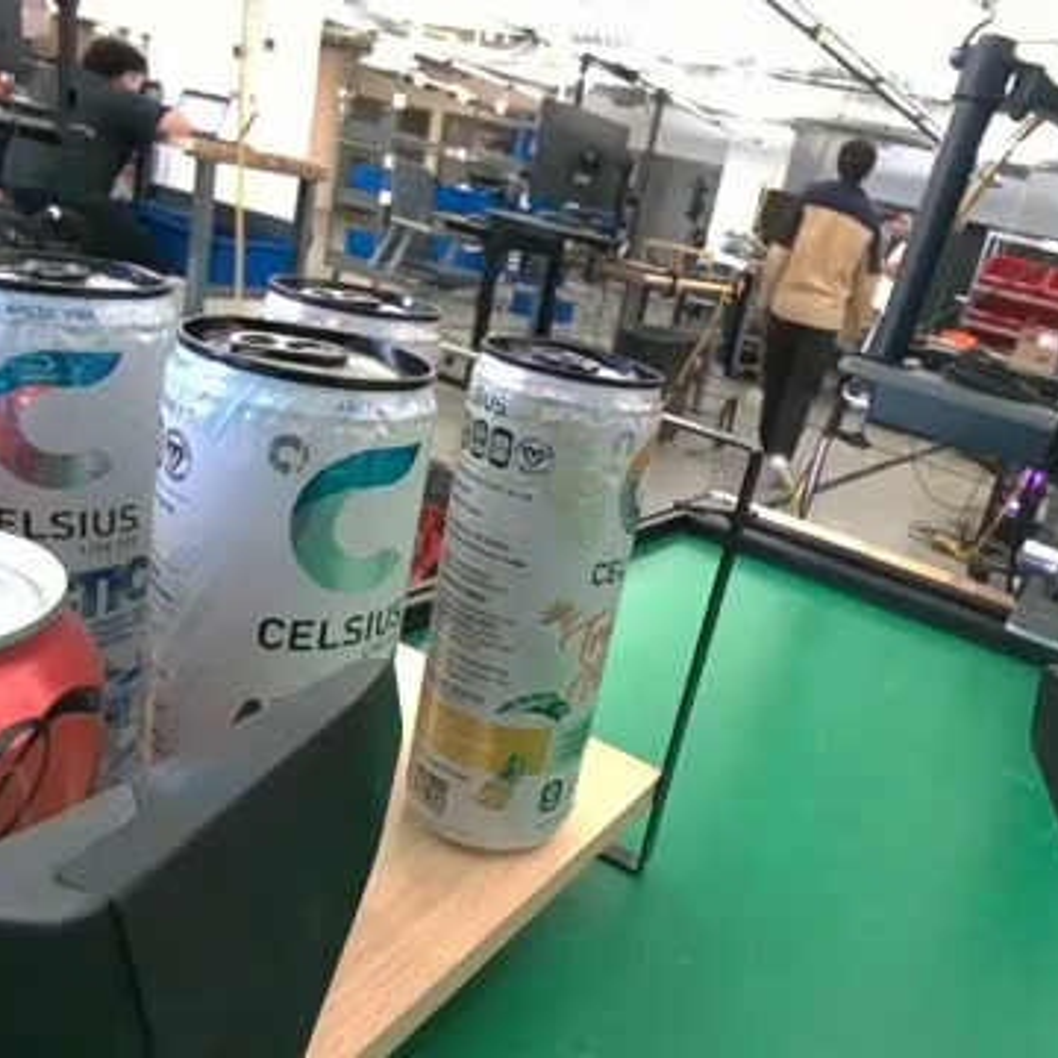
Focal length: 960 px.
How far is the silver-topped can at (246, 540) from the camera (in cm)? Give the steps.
Physical span ≈ 5.2 cm
Opposite edges: (153, 534), (410, 553)
Span in the image = √((410 − 153)² + (553 − 534)²) = 258 px
Depth = focal length × physical span / span in the image = 960 × 5.2 / 258 = 19.3 cm
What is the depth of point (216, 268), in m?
3.91
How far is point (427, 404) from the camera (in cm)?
20.5
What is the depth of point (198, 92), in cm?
368.2
